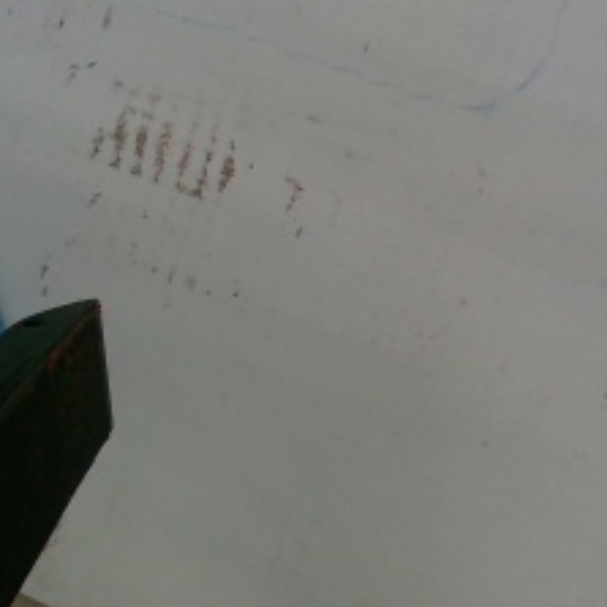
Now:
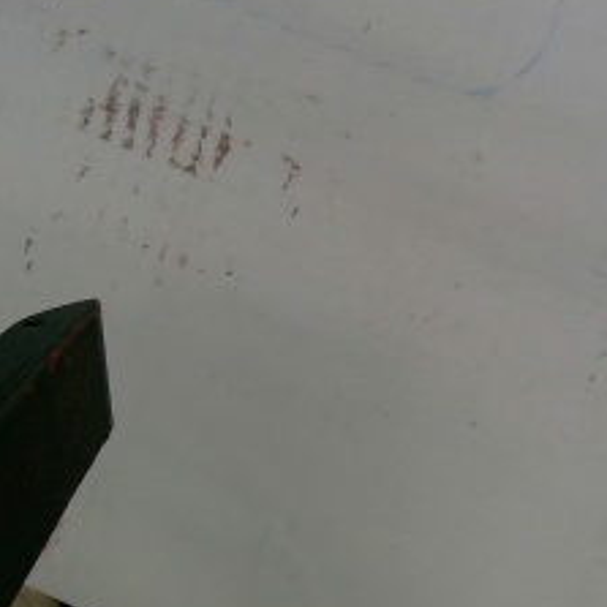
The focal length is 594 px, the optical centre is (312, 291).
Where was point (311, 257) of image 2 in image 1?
[316, 276]
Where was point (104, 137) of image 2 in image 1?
[114, 165]
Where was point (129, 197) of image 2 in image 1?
[138, 222]
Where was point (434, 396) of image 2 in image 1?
[443, 414]
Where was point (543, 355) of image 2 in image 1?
[555, 371]
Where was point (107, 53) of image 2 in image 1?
[115, 83]
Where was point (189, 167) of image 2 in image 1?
[194, 191]
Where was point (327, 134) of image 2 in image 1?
[329, 154]
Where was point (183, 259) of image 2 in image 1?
[191, 282]
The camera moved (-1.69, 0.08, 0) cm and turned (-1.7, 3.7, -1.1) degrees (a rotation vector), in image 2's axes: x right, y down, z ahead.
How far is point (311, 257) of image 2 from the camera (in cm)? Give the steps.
Match in image 1: (316, 276)
Lens distortion: small
Corrected for the turn = (316, 276) rotated by (1.7, -3.7, 1.1) degrees = (278, 258)
Parallax in x = 278 - 311 = -33 px
Pixels from centre = 278 - 312 = -34 px
Depth = (focal length * move right - pixels from centre * move ahead) / parallax = (594 * (-1.69) - (-34) * 0) / (-33) = (-1003.86 - 0) / (-33) = -1003.86 / (-33) = 30.4 cm
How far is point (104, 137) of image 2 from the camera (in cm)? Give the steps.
Match in image 1: (114, 165)
Lens distortion: small
Corrected for the turn = (114, 165) rotated by (1.7, -3.7, 1.1) degrees = (72, 139)
Parallax in x = 72 - 104 = -32 px
Pixels from centre = 72 - 312 = -240 px
Depth = (focal length * move right - pixels from centre * move ahead) / parallax = (594 * (-1.69) - (-240) * 0) / (-32) = (-1003.86 - 0) / (-32) = -1003.86 / (-32) = 31.4 cm
